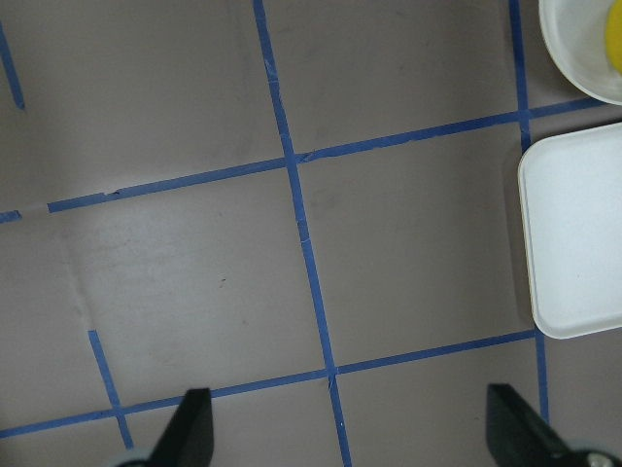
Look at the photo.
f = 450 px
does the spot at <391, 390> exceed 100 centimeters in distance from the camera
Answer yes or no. no
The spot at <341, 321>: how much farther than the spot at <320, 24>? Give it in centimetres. 7.2 centimeters
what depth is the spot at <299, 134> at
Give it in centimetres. 44.7 centimeters
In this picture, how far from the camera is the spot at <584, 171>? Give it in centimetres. 46.2 centimeters
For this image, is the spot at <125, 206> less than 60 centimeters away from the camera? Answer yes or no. yes
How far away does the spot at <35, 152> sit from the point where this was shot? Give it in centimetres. 44.3 centimeters
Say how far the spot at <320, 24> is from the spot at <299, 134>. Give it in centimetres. 10.3 centimeters
